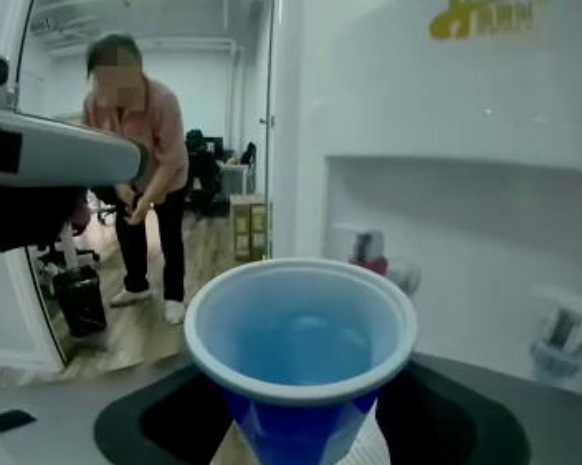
Prompt: How far back from the lens is point x=222, y=78? (Unit: metres)
Response: 3.66

Prompt: Estimate how far from the lens point x=415, y=371 is. (Unit: metres)
Response: 0.06

Prompt: What distance separates point x=217, y=214 from the camera? (Unit: metres)
Response: 3.58

Prompt: What's the 3D distance point x=222, y=78 to point x=219, y=38? (Unit: metres)
Response: 0.64

Prompt: Say the depth of point x=219, y=38. (Unit: metres)
Response: 3.28

Prompt: point x=257, y=154 or point x=293, y=227 nearer to camera
Response: point x=293, y=227

Prompt: Quick one: depth of point x=225, y=181? (Unit: metres)
Response: 3.92

